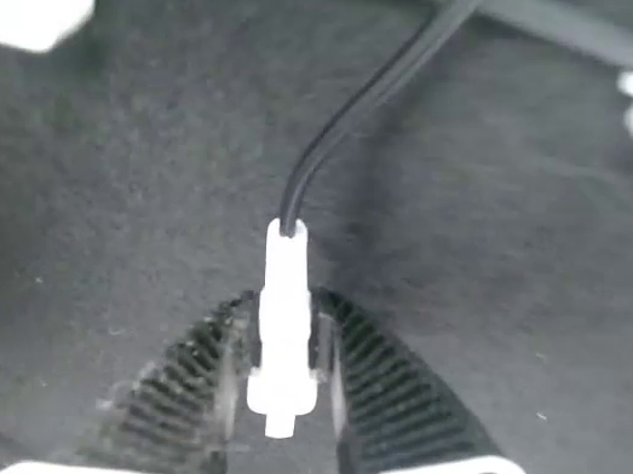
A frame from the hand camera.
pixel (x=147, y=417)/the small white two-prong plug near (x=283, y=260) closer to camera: Pixel (x=147, y=417).
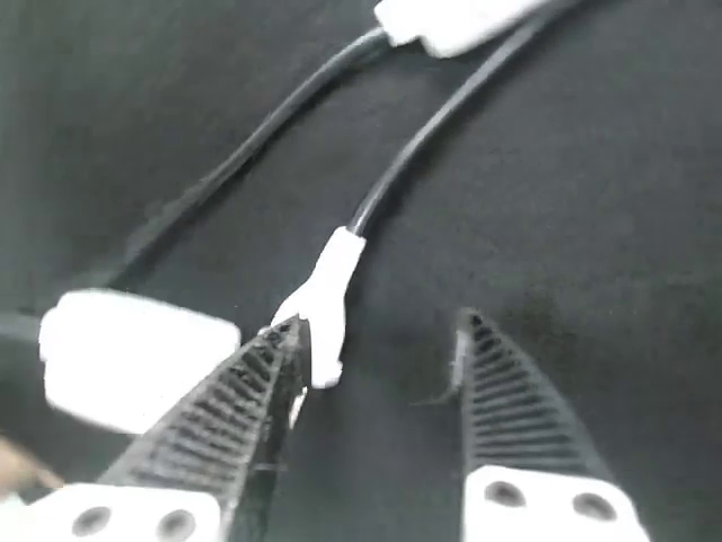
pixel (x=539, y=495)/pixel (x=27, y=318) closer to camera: Pixel (x=539, y=495).
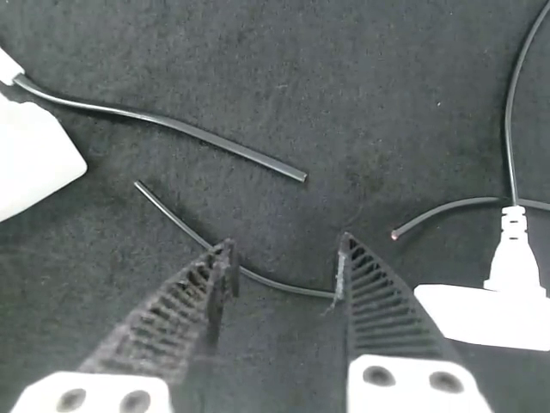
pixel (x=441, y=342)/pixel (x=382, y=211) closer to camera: Pixel (x=441, y=342).
